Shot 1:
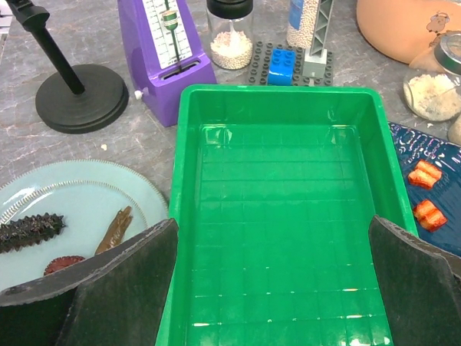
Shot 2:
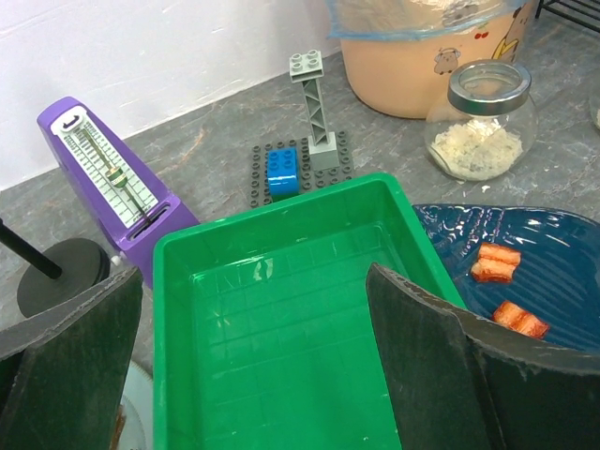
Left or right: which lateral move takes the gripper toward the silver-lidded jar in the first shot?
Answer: Right
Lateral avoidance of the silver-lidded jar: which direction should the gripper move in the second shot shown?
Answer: Left
